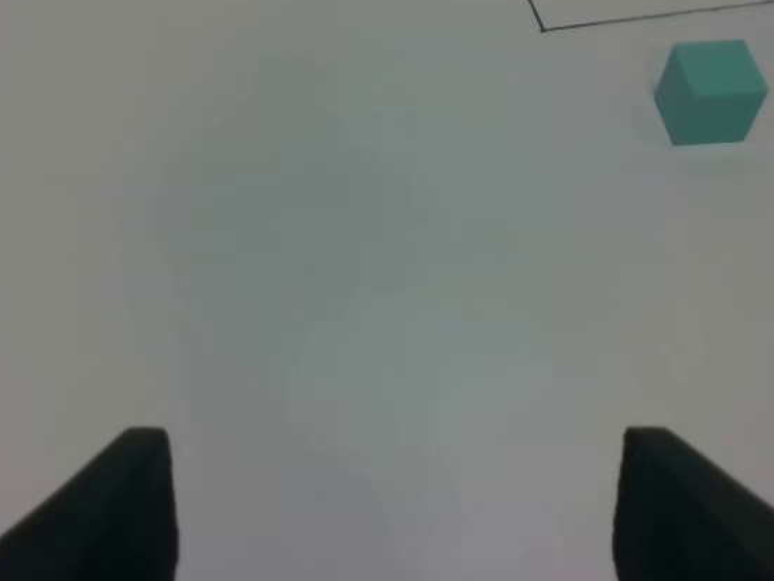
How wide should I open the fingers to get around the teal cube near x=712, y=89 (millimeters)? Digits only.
62
